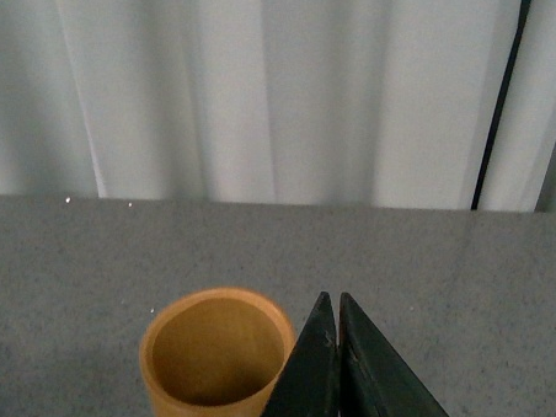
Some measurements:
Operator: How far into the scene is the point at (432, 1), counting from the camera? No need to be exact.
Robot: 45cm
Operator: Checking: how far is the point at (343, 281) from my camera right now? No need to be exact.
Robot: 48cm
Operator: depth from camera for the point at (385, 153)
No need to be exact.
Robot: 55cm
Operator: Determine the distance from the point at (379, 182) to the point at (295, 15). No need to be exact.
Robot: 22cm
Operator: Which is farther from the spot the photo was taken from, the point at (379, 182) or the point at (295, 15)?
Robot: the point at (379, 182)
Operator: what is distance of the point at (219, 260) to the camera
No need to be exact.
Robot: 51cm
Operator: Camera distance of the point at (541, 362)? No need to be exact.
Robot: 40cm
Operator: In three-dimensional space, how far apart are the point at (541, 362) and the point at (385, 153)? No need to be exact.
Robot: 26cm
